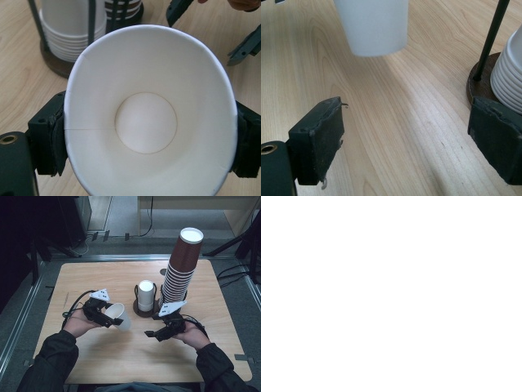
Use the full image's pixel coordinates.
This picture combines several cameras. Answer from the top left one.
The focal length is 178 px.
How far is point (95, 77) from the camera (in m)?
0.09
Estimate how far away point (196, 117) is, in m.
0.09
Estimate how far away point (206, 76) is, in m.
0.08
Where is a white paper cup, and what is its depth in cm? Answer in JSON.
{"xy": [147, 122], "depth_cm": 11.7}
